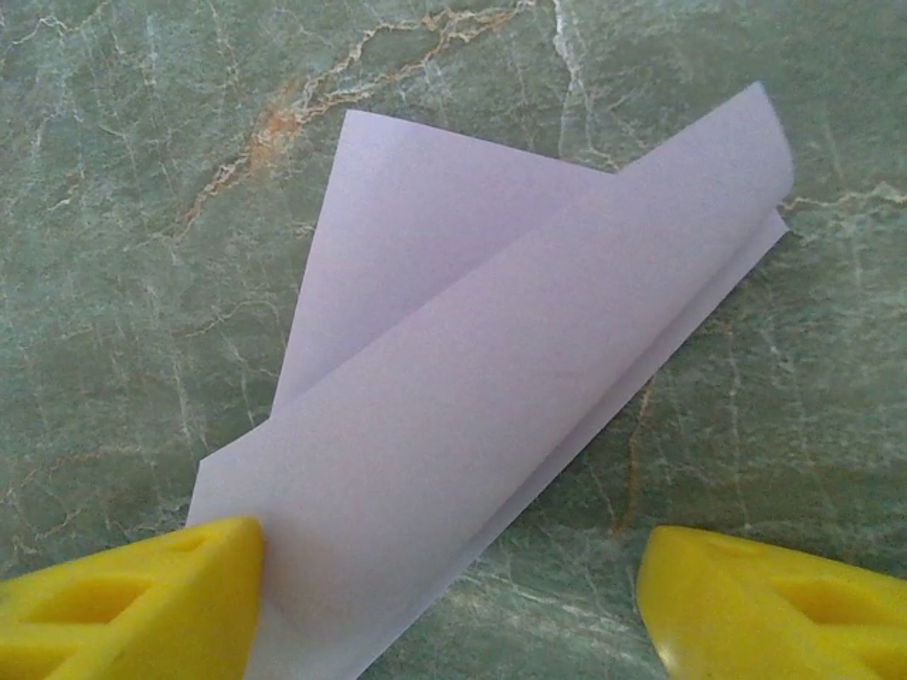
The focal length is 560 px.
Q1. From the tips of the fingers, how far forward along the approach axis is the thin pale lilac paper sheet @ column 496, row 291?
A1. 8mm.

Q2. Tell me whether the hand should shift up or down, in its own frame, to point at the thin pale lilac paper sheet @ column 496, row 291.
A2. Up.

